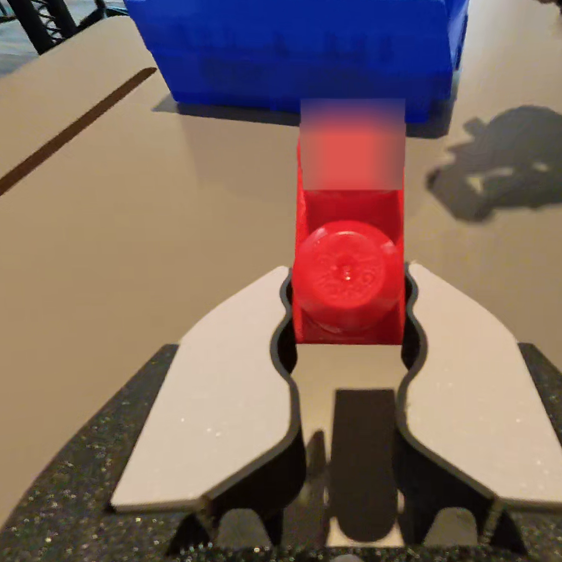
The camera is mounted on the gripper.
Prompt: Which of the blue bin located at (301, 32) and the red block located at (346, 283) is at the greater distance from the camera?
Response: the blue bin

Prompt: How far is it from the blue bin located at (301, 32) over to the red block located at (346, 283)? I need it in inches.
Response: 13.0 in

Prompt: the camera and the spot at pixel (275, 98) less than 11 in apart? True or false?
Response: false

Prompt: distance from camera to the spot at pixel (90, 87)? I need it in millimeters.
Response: 521 mm

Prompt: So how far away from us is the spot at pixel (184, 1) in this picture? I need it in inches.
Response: 14.6 in

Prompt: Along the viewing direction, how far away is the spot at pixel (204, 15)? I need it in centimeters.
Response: 37.4 cm

